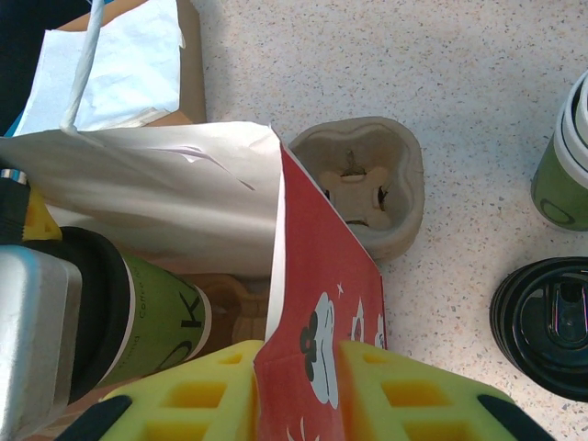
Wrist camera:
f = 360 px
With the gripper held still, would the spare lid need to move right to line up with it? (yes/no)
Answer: no
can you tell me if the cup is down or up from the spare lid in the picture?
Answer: up
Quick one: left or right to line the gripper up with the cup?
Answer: right
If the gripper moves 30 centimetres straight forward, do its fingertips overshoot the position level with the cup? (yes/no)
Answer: yes
